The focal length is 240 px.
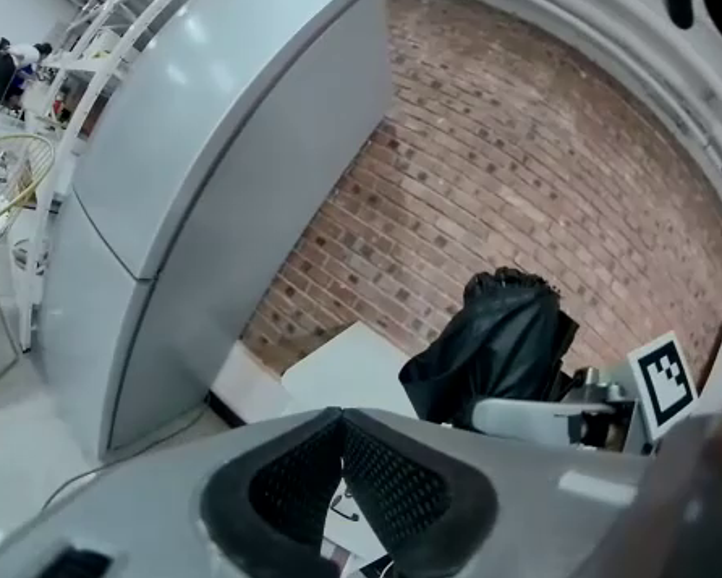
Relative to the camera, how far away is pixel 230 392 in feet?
3.091

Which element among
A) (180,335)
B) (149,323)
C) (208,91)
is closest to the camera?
(208,91)

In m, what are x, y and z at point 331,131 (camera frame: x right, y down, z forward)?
(-0.077, -0.438, 0.610)

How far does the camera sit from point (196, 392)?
0.834 metres

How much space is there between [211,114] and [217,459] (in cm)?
46.7

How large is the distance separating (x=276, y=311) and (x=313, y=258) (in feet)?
0.880

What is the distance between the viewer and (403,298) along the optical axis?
2.924ft

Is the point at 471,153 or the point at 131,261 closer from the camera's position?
the point at 131,261

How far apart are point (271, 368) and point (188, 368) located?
0.352 m

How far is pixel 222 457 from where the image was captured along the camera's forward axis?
0.060 m

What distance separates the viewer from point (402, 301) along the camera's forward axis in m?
0.892

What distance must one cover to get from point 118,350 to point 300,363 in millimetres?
396

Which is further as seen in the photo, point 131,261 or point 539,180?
point 539,180

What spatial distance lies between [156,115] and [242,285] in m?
0.512

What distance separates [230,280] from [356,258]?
0.457m

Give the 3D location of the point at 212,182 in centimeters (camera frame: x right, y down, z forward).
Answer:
(-26.4, -19.5, 37.6)

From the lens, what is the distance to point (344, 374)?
0.436 meters

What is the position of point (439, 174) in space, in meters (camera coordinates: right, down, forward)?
(0.302, -0.434, 0.869)

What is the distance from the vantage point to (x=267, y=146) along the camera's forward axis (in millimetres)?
444

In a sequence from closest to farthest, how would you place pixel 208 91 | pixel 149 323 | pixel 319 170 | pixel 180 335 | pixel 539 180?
1. pixel 208 91
2. pixel 149 323
3. pixel 180 335
4. pixel 319 170
5. pixel 539 180

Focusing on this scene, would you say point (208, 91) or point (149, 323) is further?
point (149, 323)

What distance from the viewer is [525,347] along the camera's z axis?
16.6 cm

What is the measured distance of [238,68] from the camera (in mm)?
302
